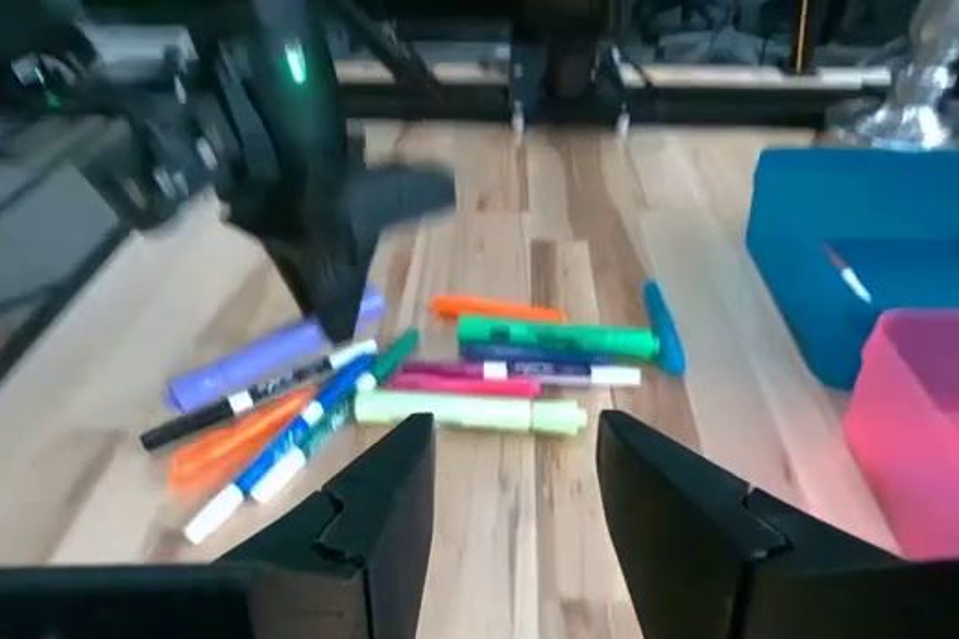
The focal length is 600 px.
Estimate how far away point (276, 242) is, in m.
0.277
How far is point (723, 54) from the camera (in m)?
3.111
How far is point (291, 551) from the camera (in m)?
0.060
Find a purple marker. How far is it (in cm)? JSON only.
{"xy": [296, 340], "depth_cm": 36.6}
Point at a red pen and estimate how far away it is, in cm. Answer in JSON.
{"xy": [407, 381], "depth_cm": 34.5}
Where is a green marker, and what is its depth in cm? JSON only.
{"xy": [605, 340], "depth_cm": 36.0}
